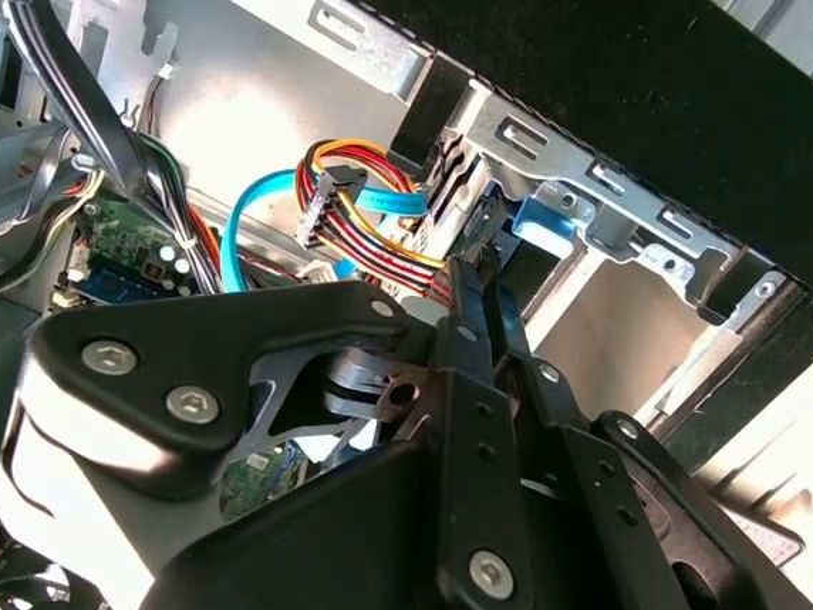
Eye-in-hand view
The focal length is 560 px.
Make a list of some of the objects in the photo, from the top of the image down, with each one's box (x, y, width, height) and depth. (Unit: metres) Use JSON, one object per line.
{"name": "multicolored wire bundle", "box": [141, 134, 82, 160], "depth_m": 0.240}
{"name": "multicolored wire bundle", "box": [296, 139, 147, 157], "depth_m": 0.157}
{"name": "green circuit board", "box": [88, 202, 91, 80], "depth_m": 0.300}
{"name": "green circuit board", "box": [220, 442, 87, 80], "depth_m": 0.392}

